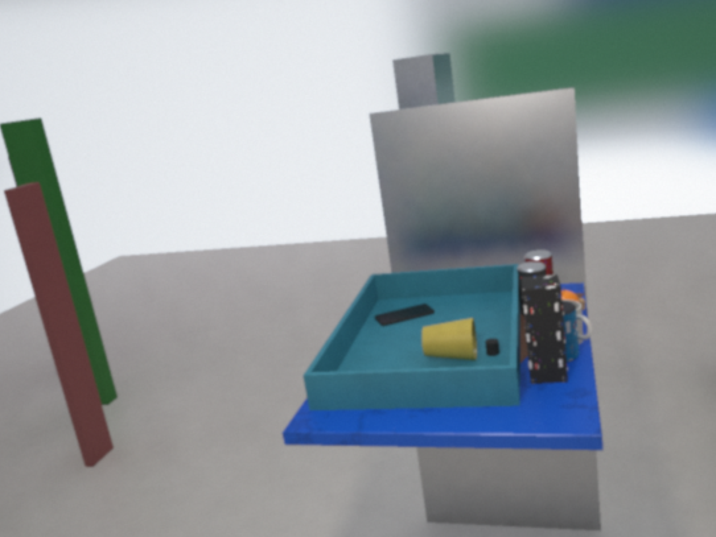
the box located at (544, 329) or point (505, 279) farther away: Point (505, 279)
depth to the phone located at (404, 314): 1.7 metres
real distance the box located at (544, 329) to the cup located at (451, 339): 0.2 metres
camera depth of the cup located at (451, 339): 1.3 metres
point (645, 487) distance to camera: 2.3 metres
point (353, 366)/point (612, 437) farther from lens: Point (612, 437)
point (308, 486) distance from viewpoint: 2.6 metres
